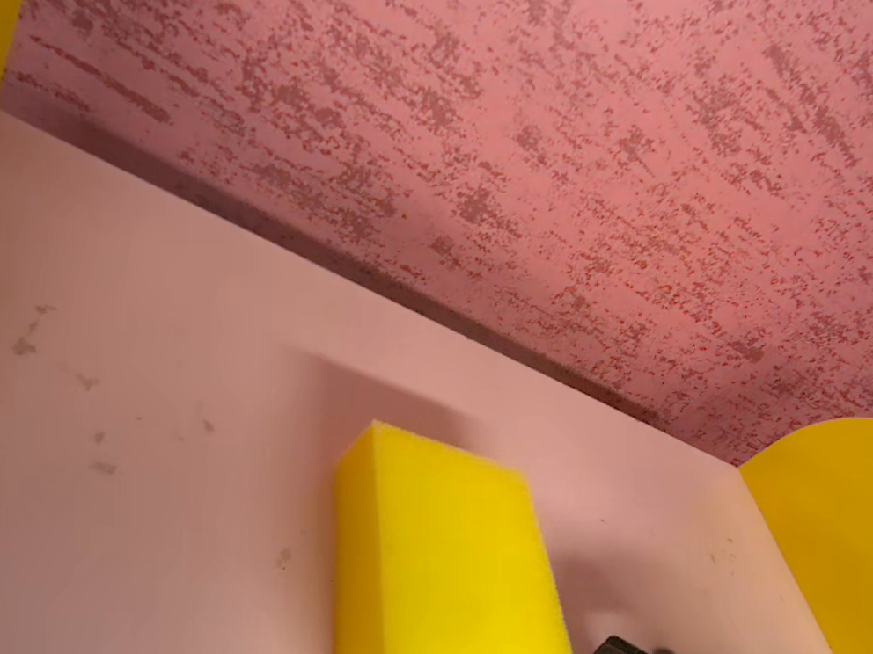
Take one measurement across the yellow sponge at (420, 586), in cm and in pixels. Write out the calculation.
True size: about 7.3 cm
Endpoints: (336, 588), (554, 584)
Size in the image = sqrt((554 - 336)^2 + (588 - 584)^2) = 218 px
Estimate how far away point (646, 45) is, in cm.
32.6
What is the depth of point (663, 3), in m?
0.312
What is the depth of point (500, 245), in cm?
40.1
